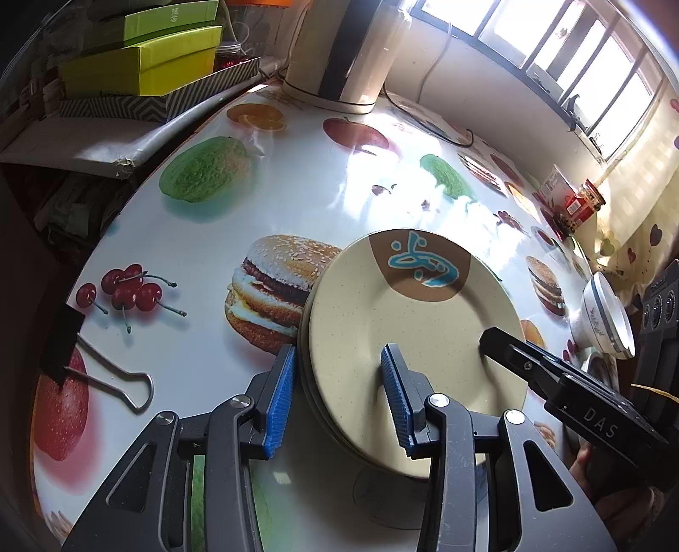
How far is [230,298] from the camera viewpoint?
140mm

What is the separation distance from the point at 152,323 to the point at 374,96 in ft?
1.25

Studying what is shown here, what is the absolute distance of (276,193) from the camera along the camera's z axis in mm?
187

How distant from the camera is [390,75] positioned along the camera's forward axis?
43.5cm

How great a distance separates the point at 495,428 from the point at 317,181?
0.21 m

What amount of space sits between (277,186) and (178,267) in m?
0.10

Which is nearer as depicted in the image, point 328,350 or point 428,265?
point 328,350

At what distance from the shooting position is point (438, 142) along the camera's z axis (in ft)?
1.14

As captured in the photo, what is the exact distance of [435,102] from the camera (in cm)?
46.5

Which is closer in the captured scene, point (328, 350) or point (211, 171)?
point (328, 350)

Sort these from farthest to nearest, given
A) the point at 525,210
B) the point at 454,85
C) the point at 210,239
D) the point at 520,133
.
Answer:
the point at 520,133 → the point at 454,85 → the point at 525,210 → the point at 210,239

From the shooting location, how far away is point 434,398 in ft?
0.25

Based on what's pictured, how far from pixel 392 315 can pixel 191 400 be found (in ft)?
0.39

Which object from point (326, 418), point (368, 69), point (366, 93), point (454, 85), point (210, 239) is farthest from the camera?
point (454, 85)

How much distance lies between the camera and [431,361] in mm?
136

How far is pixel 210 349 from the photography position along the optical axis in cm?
12.4

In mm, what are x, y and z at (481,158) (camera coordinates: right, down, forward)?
(268, -237, 392)

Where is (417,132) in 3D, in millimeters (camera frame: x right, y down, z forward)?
(124, -237, 341)

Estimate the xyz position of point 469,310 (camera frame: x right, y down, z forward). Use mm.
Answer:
(87, 17, 158)

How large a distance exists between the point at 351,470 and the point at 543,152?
79.0 centimetres

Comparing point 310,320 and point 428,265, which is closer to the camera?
point 310,320

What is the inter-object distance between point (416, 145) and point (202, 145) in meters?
0.27

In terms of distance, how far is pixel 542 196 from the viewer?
1.443 ft
